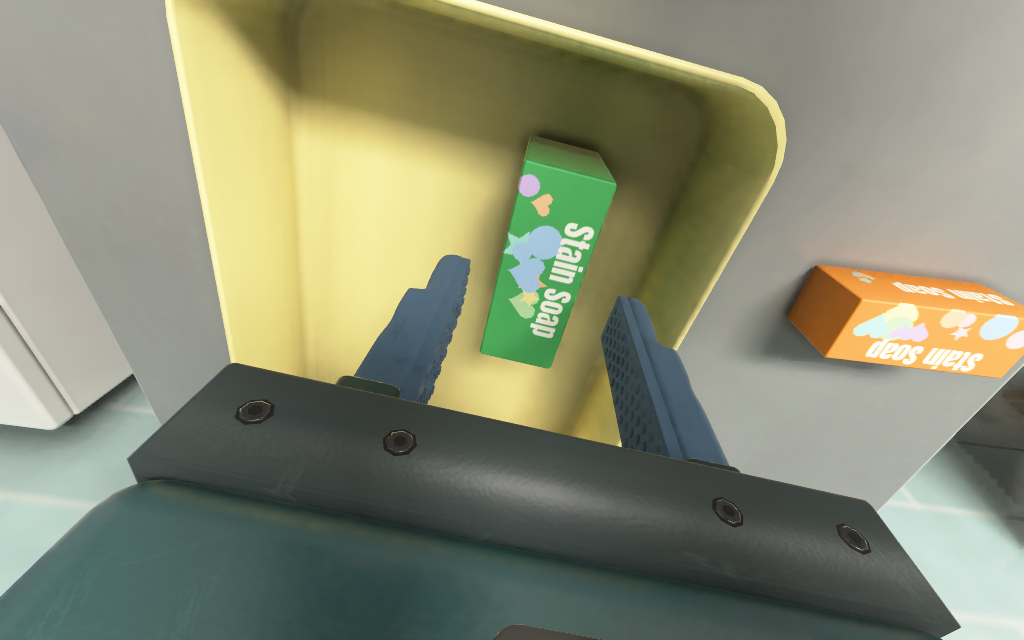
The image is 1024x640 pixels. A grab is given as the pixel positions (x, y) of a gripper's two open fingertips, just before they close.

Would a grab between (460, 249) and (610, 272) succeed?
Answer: Yes

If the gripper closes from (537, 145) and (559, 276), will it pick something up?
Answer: No

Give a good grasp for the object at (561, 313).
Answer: [[480, 236], [597, 265]]

